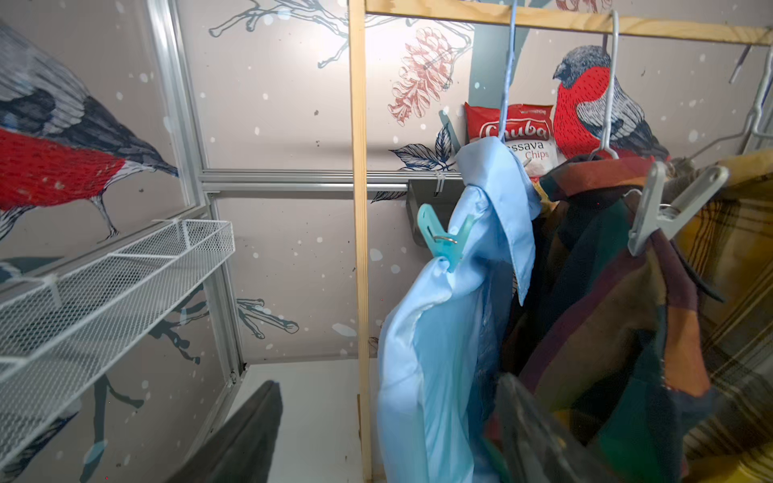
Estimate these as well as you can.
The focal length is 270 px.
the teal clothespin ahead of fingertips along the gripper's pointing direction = 7.5 centimeters.
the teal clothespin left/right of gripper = Right.
